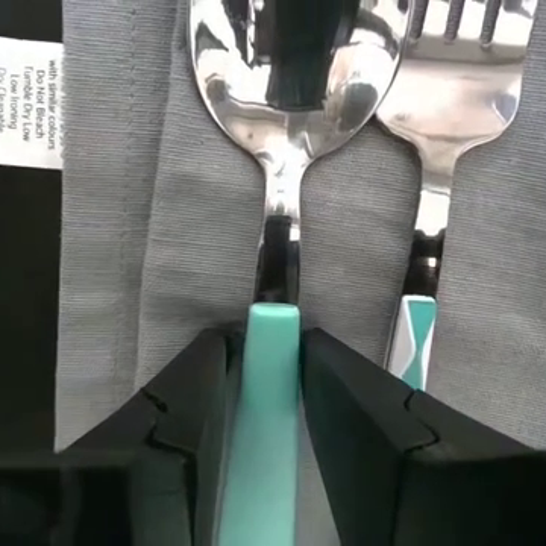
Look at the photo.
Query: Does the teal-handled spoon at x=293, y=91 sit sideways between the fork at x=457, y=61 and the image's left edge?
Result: yes
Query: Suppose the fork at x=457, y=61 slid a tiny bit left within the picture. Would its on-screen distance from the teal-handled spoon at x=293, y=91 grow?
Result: no
